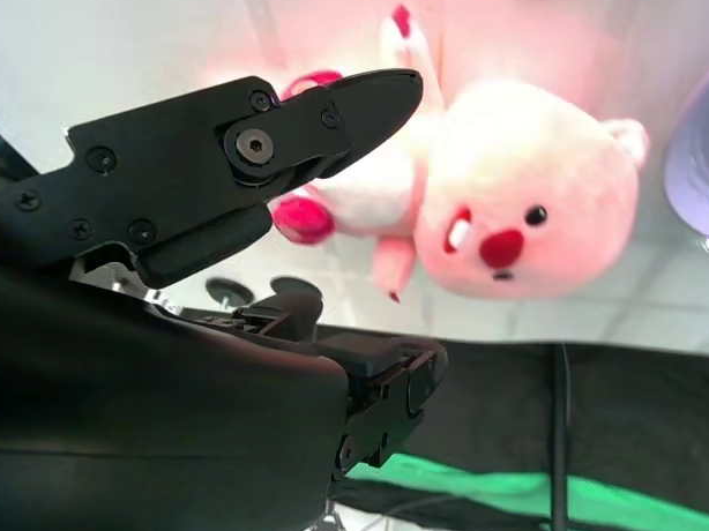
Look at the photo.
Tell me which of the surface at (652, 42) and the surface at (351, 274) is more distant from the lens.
Looks like the surface at (351, 274).

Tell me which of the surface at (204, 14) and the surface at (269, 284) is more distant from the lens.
Looks like the surface at (269, 284).

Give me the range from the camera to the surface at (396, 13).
The surface at (396, 13) sits about 22.2 cm away.

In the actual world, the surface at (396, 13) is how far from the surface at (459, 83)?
approx 5.1 cm

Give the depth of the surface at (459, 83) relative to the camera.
It's roughly 24.8 cm from the lens.

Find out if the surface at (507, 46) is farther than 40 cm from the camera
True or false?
false

